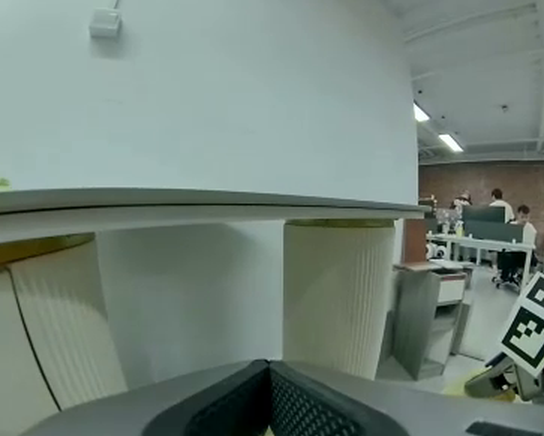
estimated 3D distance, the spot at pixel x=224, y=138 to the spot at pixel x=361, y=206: 56 centimeters
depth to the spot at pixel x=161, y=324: 62 centimeters
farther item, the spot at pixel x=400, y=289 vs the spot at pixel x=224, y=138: the spot at pixel x=400, y=289
